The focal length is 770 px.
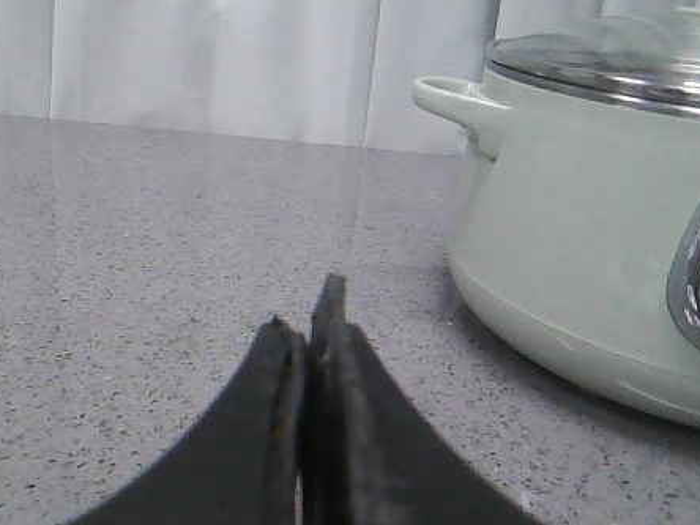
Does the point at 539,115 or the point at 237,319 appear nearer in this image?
the point at 539,115

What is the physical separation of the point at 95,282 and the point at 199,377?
0.369 feet

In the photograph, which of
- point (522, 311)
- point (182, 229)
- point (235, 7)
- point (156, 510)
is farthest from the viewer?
point (235, 7)

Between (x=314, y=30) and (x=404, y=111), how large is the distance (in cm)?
12.1

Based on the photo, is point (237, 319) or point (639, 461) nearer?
point (639, 461)

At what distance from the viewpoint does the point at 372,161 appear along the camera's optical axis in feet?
2.413

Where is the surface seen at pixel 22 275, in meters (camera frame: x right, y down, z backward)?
(-0.175, 0.007, -0.410)

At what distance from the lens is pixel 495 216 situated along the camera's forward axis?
1.153 feet

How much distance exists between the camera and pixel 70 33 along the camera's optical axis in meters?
0.715

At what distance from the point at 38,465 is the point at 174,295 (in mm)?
148

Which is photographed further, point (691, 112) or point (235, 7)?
point (235, 7)

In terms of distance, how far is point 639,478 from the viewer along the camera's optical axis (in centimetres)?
29.9

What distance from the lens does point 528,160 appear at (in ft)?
1.084

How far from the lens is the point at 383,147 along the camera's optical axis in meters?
0.789

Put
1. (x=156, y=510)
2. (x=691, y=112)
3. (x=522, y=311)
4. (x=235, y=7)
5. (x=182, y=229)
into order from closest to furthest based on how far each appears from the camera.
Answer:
(x=156, y=510) → (x=691, y=112) → (x=522, y=311) → (x=182, y=229) → (x=235, y=7)

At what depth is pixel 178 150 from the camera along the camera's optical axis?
2.298ft

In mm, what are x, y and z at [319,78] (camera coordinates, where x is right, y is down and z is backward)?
(-30, -184, -758)

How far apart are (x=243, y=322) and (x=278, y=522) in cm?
31.2

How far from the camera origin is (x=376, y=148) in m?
0.789

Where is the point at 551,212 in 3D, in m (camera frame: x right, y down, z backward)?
(0.083, -0.021, -0.324)

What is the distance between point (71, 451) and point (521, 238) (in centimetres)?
19.8

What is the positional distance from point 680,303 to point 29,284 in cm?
30.6

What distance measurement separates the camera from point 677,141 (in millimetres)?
286
